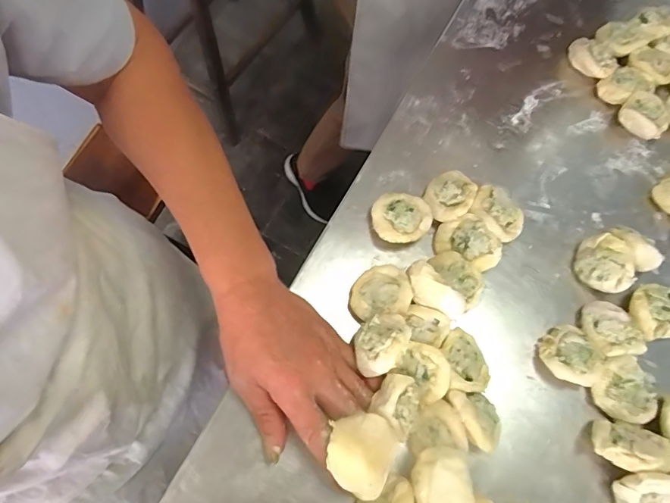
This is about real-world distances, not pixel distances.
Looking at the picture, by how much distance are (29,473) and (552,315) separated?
0.481m

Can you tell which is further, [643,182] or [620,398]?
[643,182]

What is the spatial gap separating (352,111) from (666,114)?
658 millimetres

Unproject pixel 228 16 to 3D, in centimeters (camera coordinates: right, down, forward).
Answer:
(-39.1, -86.4, 161.5)

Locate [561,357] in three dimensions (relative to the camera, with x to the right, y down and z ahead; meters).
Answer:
(0.195, 0.092, 0.379)

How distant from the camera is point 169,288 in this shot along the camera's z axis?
48.8 cm

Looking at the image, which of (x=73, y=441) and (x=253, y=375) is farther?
(x=73, y=441)

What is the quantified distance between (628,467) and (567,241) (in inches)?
8.09

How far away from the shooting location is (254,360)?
0.333m

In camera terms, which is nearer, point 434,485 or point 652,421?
point 434,485

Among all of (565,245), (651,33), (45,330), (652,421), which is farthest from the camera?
(651,33)

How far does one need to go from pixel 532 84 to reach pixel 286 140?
1.073m

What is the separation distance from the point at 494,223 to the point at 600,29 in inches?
12.23

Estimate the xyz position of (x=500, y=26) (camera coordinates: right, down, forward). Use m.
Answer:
(0.207, -0.282, 0.550)

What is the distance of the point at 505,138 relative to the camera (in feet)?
1.612

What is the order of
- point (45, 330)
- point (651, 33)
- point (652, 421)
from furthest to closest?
1. point (651, 33)
2. point (652, 421)
3. point (45, 330)

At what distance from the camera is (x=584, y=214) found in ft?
1.492

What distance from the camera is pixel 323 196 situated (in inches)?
51.80

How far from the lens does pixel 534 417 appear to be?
0.386 metres

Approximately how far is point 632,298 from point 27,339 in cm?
49.2

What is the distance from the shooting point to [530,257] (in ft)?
1.431

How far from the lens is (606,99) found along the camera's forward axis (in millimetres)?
505

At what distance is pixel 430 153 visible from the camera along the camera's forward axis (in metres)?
0.474
